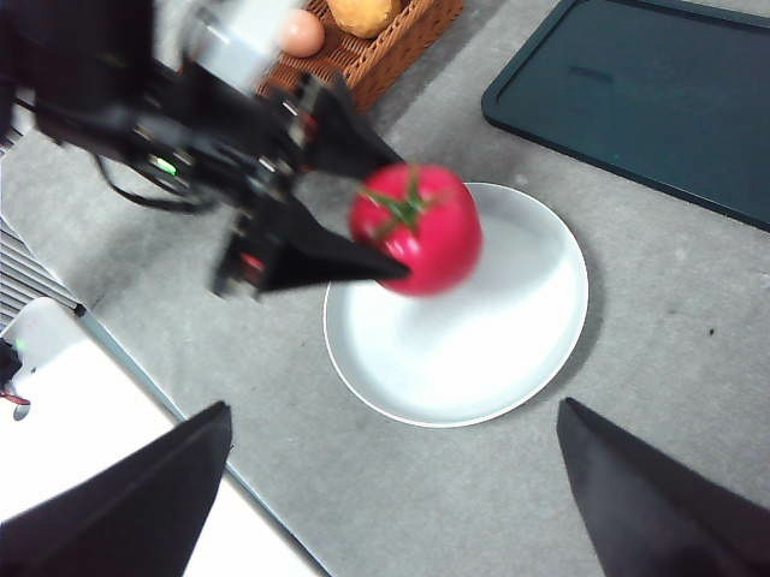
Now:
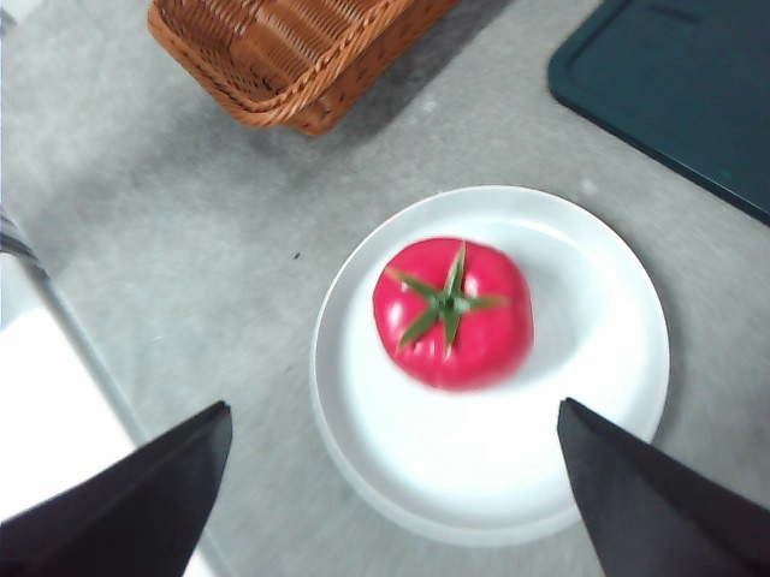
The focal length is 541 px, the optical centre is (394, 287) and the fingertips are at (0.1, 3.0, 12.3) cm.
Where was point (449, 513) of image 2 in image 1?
[445, 415]
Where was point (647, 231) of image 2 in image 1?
[566, 202]
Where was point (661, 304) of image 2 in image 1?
[578, 245]
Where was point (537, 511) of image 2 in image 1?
[509, 398]
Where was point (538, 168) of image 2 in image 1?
[481, 171]
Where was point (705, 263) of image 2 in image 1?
[609, 218]
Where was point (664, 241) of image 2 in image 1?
[579, 208]
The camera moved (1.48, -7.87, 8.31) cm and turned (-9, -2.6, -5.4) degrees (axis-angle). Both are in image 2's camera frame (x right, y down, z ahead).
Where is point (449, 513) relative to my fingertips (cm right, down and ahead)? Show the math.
Match in image 1: (445, 415)
Lens distortion: small
Without the rotation = (445, 415) rotated by (9, 2.6, 5.4) degrees = (460, 334)
Disparity in y = 334 − 513 = -179 px
Pixels from centre = 334 − 287 = 47 px
Depth = (focal length × move down − pixels from centre × move ahead) ÷ disparity = (541 × (-7.87) − 47 × 8.31) ÷ (-179) = (-4257.67 − 390.57) ÷ (-179) = -4648.24 ÷ (-179) = 26.0 cm
Right of the camera = (x − centre x) × depth ÷ focal length = (449 − 394) × 26.0 ÷ 541 = 2.6 cm
Down from the camera = (y − centre y) × depth ÷ focal length = (513 − 287) × 26.0 ÷ 541 = 10.9 cm
From the fingertips = (right, down, depth) − fingertips = (2.6, 10.9, 26.0) − (0.1, 3.0, 12.3) = (2.5, 7.9, 13.7) cm
If I closed now, would that point be between the fingertips? no
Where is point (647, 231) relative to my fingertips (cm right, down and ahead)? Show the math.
Match in image 1: (566, 202)
Lens distortion: small
Without the rotation = (566, 202) rotated by (9, 2.6, 5.4) degrees = (612, 129)
Disparity in y = 129 − 231 = -102 px
Pixels from centre = 129 − 287 = -158 px
Depth = (focal length × move down − pixels from centre × move ahead) ÷ disparity = (541 × (-7.87) − (-158) × 8.31) ÷ (-102) = (-4257.67 − (-1312.98)) ÷ (-102) = -2944.69 ÷ (-102) = 28.9 cm
Right of the camera = (x − centre x) × depth ÷ focal length = (647 − 394) × 28.9 ÷ 541 = 13.5 cm
Down from the camera = (y − centre y) × depth ÷ focal length = (231 − 287) × 28.9 ÷ 541 = -3.0 cm
From the fingertips = (right, down, depth) − fingertips = (13.5, -3.0, 28.9) − (0.1, 3.0, 12.3) = (13.4, -6.0, 16.6) cm
If I closed now, would that point be between the fingertips? no
